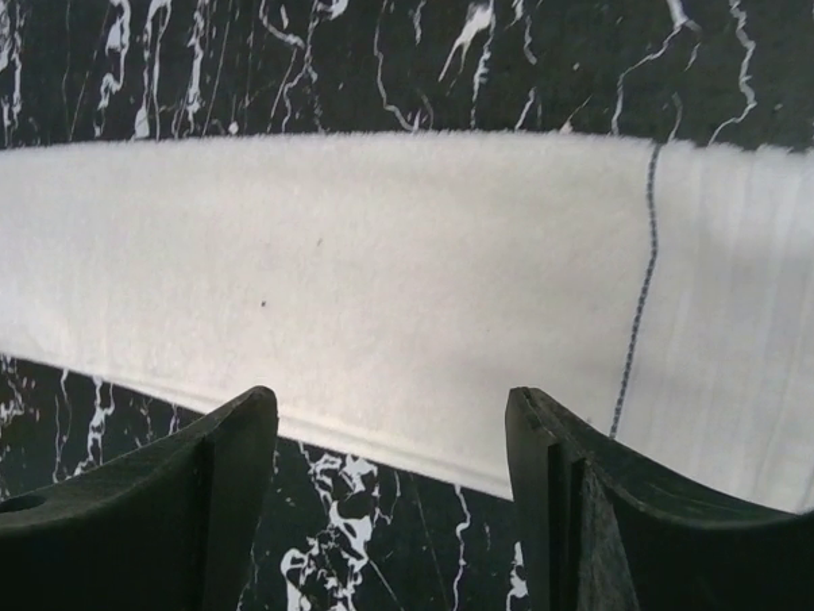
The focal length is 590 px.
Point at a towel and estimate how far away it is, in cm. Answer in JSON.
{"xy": [386, 273], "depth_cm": 28.5}
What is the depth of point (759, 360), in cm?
21.3
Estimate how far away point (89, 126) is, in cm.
38.8
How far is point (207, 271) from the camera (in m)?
0.343
